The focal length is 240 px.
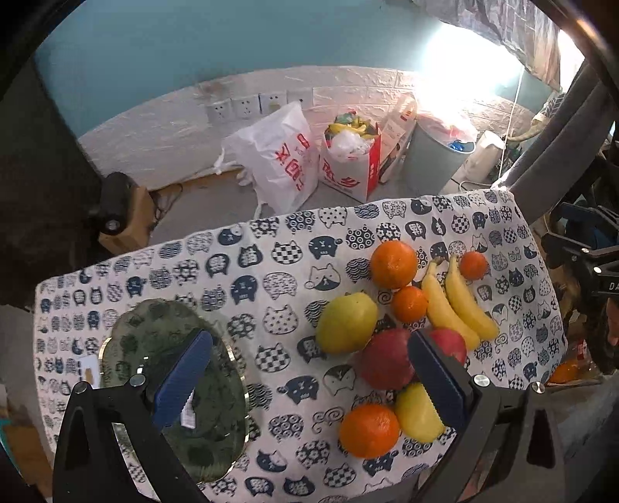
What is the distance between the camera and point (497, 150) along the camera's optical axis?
0.69 metres

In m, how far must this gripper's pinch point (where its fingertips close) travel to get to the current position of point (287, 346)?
0.15

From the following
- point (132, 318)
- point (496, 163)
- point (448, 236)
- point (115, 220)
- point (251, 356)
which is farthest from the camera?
point (496, 163)

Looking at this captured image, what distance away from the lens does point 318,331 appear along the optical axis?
251 millimetres

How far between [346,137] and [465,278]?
480mm

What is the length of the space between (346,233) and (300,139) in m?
0.46

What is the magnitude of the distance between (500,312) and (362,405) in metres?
0.29

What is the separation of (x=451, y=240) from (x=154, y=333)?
0.50 m

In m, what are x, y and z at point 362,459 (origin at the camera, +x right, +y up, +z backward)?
(0.067, -0.245, -0.211)

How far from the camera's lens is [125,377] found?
0.25 meters

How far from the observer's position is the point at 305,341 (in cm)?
27.5

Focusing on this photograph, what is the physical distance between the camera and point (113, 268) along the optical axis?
0.30m

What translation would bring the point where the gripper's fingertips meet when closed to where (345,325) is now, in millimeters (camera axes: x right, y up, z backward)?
(39, -33, -110)

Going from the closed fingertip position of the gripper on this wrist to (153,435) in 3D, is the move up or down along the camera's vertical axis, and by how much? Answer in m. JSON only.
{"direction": "down", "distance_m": 0.017}

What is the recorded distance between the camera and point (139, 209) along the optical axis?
2.276 ft

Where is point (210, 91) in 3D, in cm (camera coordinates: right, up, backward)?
(-28.7, 50.1, -52.5)

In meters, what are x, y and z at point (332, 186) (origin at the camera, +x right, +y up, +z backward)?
(0.086, 0.264, -0.805)

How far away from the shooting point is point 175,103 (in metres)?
0.52

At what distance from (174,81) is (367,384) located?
2.738ft

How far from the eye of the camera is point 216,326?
0.28m

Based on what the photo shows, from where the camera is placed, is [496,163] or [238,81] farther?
[496,163]

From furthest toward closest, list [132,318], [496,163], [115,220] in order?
1. [496,163]
2. [115,220]
3. [132,318]

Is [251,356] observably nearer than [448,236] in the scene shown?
Yes

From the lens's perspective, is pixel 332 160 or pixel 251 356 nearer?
pixel 251 356

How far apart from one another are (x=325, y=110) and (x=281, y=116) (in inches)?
6.76

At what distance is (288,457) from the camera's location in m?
0.21

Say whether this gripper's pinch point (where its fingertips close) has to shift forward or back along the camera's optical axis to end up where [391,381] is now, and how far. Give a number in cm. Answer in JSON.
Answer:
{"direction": "forward", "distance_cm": 8.7}
